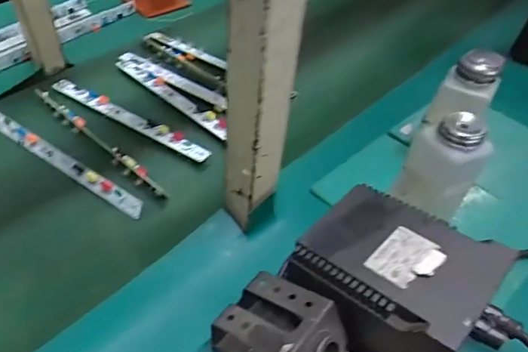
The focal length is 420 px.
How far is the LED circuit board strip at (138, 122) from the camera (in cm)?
59.3
